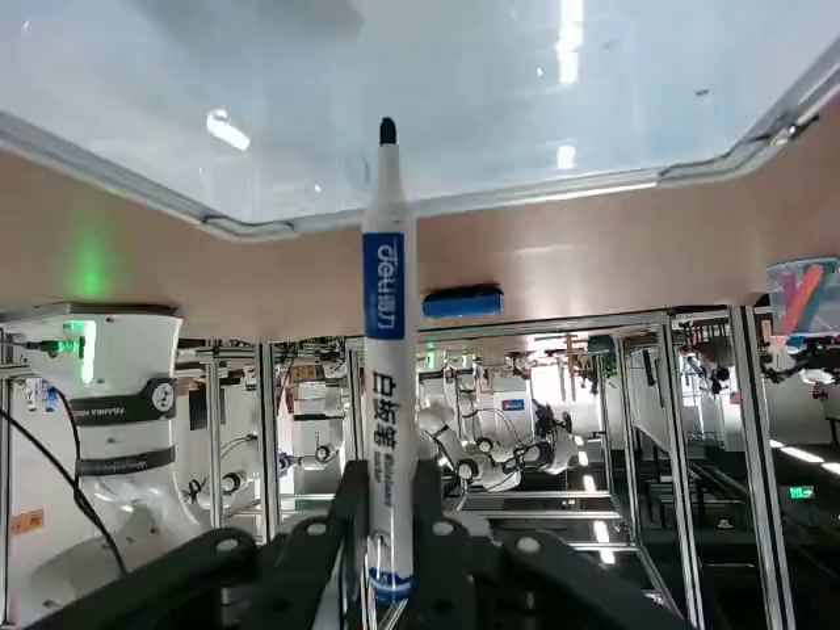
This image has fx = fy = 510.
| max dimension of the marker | 130 mm. |
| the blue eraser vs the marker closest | The marker. |
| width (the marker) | 13 mm. |
